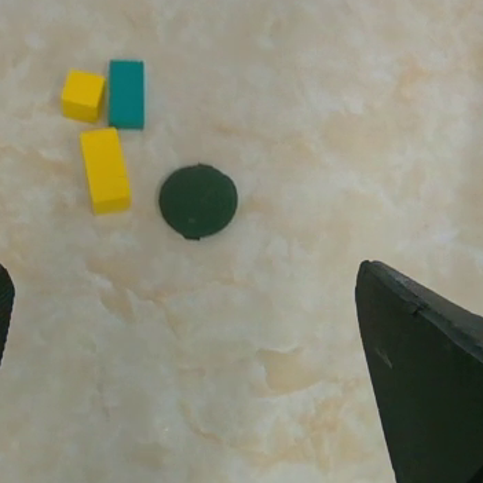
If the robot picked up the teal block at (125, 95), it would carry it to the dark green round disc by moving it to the right in the frame.
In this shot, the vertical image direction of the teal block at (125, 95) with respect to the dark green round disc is up.
